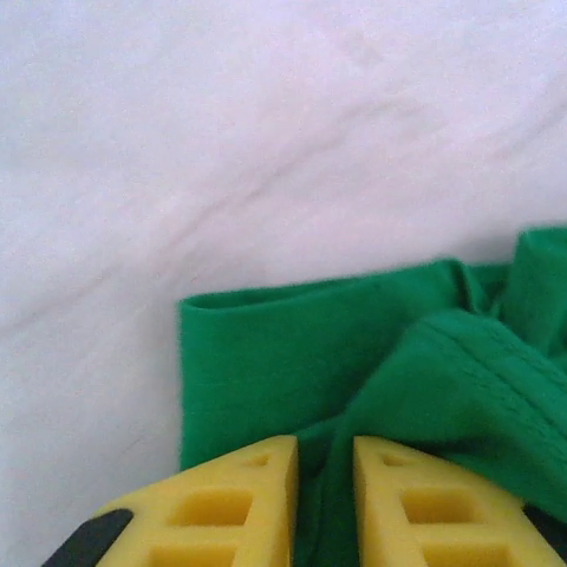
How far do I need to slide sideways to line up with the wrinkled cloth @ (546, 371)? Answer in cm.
right 4
